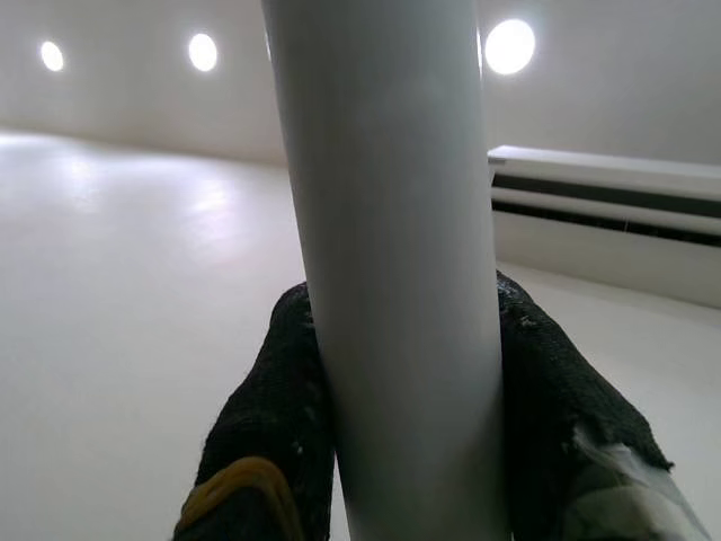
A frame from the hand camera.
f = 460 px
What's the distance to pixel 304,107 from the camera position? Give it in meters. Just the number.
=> 0.061
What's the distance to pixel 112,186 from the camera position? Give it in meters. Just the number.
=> 0.765
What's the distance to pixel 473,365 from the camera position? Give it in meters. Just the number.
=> 0.064
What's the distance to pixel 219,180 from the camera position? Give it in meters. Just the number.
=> 0.783
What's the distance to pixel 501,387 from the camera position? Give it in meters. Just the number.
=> 0.068
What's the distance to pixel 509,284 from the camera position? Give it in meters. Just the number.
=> 0.077
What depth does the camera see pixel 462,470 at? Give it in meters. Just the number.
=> 0.064
